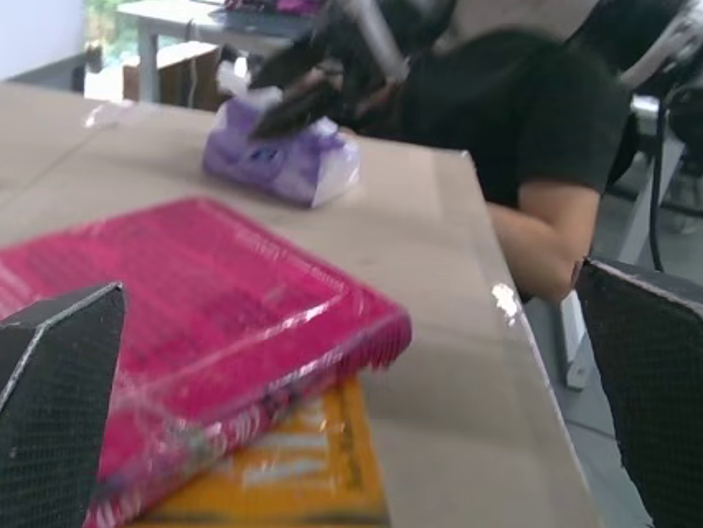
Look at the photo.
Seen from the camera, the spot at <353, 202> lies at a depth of 57 cm.
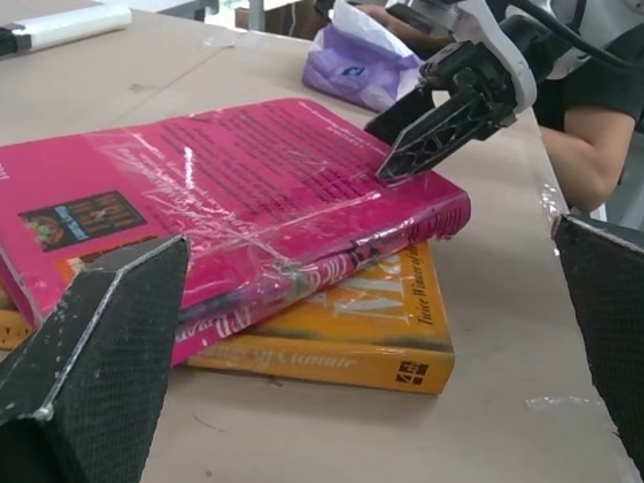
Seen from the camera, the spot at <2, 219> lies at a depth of 24 cm.
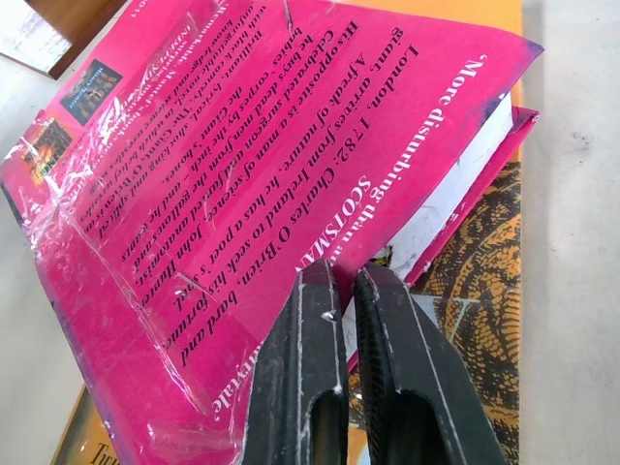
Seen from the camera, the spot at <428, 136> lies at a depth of 11 cm.
